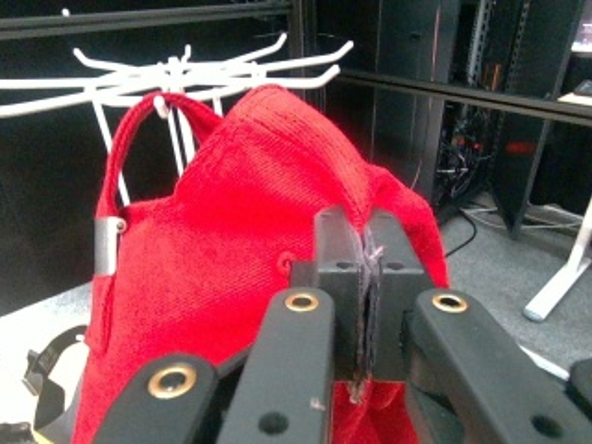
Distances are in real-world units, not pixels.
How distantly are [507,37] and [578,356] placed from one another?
1.344 meters

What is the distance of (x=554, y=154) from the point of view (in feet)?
6.045

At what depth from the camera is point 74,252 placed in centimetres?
127.8

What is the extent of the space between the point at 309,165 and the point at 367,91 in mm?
1458

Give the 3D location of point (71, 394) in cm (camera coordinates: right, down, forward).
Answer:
(-28.6, 22.1, 52.1)

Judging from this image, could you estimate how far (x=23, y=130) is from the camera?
106.9 centimetres

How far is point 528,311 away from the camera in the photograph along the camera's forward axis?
138.3 cm

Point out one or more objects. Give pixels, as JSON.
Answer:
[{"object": "metal buckle", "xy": [108, 246]}, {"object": "red cap", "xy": [226, 278]}]

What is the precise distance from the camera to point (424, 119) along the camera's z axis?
60.40 inches

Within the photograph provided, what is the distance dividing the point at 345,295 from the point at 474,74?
6.686ft

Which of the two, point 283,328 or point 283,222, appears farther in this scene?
point 283,222

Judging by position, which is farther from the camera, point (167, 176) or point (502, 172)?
point (502, 172)

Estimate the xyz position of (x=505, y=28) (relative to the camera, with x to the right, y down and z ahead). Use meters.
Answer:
(0.929, -0.855, 1.728)

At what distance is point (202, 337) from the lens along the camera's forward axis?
13.3 cm

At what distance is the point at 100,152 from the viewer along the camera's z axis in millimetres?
1207

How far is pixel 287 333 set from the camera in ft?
0.219

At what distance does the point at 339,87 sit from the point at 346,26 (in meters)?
0.222

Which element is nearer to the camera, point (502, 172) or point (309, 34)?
point (309, 34)
